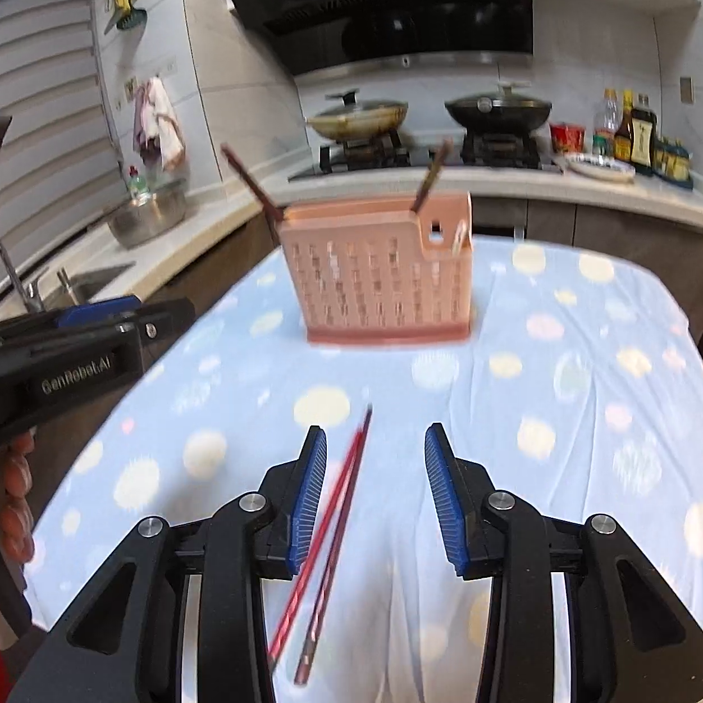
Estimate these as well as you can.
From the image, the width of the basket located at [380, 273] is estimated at 176 millimeters.
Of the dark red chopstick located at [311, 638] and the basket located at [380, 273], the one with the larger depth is the basket.
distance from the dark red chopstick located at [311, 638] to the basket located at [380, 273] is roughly 302 millimeters
